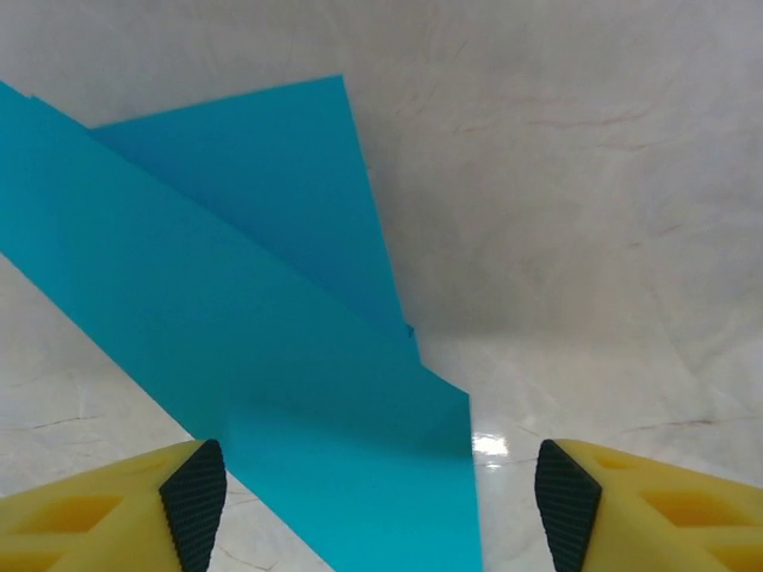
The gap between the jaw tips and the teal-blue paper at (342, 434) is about 2 centimeters.
